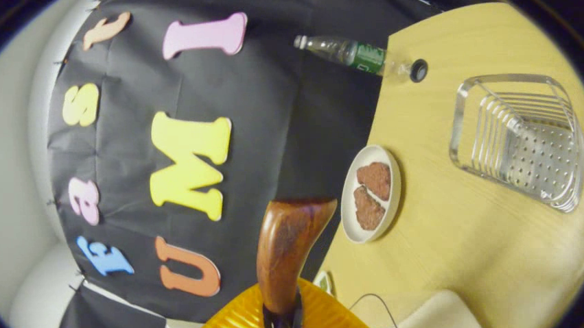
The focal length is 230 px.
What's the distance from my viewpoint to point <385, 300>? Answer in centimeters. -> Approx. 27.1 centimeters
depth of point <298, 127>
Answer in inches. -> Approx. 24.3 inches
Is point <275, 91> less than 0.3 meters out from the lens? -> No
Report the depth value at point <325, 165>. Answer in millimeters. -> Approx. 640 millimeters
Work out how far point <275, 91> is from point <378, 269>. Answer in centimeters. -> Approx. 55.1 centimeters
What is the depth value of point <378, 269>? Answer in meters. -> Approx. 0.332 meters
